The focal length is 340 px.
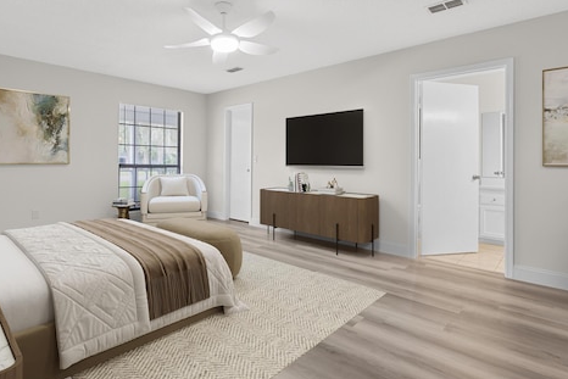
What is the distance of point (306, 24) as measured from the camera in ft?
10.9

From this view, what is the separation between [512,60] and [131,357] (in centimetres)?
405

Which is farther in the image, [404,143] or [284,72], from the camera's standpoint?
[284,72]

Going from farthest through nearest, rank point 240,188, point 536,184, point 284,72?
1. point 240,188
2. point 284,72
3. point 536,184

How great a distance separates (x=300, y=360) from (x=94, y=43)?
12.7ft

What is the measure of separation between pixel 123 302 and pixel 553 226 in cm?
364

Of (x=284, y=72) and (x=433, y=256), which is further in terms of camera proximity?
(x=284, y=72)

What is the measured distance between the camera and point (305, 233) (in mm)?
4903

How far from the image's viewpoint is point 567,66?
314 cm

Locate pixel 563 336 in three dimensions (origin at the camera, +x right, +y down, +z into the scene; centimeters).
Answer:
(180, 94, 241)

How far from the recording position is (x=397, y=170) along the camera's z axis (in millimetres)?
4250

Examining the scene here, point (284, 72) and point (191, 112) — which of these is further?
point (191, 112)

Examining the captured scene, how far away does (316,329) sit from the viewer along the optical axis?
2390 millimetres

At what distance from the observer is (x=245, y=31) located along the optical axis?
274 centimetres

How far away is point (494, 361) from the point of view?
82.8 inches

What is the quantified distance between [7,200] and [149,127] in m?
2.49

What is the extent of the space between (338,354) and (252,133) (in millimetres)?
4336

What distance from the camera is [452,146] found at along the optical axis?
4330 mm

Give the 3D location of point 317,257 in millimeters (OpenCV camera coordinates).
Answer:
(379, 789, 4109)

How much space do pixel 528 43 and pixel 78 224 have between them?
450 centimetres

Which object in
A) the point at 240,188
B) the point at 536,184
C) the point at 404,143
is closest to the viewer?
the point at 536,184

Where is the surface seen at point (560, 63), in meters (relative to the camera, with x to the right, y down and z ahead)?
(2.45, -1.13, 3.18)

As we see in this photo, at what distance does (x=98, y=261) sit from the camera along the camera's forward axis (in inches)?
78.6
